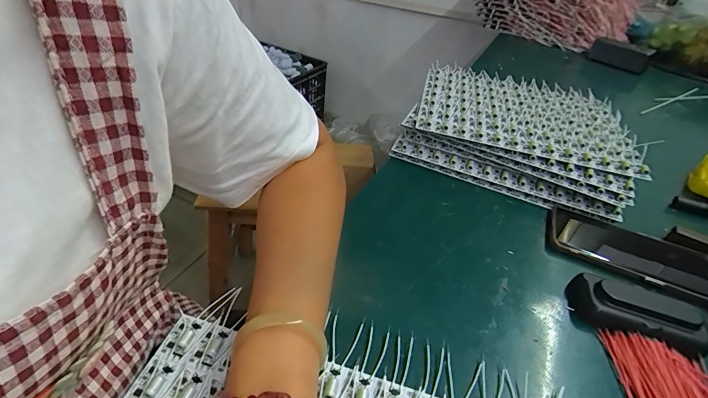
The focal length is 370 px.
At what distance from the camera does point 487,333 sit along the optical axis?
1.052ft

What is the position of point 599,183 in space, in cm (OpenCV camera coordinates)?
(29.6, -1.9, 44.9)

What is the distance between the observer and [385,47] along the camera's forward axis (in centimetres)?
151.8

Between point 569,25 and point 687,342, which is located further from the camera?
point 569,25

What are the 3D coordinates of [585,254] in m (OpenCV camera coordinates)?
(0.248, 0.059, 0.401)

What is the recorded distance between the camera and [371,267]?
35.9 centimetres

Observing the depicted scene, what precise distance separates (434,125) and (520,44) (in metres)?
0.733

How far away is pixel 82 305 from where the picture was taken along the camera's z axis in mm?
168

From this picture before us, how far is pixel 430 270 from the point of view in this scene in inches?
14.58

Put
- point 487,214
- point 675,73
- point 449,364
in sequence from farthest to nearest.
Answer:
point 675,73 > point 487,214 > point 449,364

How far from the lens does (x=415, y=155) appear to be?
1.651 ft

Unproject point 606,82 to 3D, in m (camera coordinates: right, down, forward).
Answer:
(0.617, -0.285, 0.904)

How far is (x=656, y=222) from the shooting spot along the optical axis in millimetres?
505

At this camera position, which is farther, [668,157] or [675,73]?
[668,157]

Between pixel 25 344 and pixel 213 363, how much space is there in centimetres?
13.8

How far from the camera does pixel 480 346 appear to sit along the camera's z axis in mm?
308

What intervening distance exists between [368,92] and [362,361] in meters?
1.455

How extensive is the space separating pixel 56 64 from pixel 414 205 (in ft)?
1.183

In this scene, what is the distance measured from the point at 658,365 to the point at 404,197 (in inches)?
10.85

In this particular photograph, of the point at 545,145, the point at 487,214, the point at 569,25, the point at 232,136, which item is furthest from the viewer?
the point at 569,25

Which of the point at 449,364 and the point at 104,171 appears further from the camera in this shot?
the point at 449,364

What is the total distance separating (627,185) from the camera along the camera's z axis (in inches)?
17.50

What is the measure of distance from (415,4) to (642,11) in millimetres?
689
